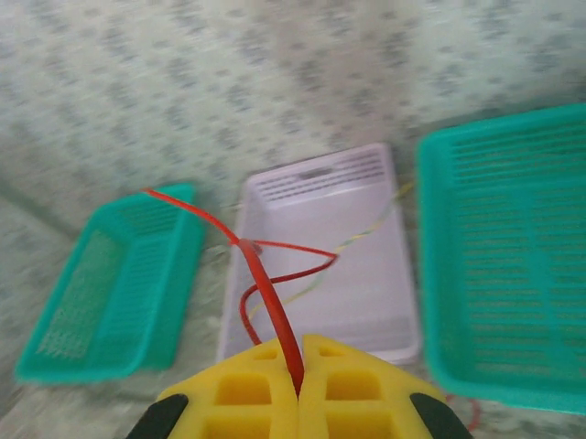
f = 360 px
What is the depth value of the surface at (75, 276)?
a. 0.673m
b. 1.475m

a

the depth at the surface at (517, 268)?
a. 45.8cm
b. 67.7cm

a

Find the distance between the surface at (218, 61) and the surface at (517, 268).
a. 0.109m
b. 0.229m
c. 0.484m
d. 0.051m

c

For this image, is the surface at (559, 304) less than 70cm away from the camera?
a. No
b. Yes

b

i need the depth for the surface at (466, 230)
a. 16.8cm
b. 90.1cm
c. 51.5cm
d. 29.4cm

c

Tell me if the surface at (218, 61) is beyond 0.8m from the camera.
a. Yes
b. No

b

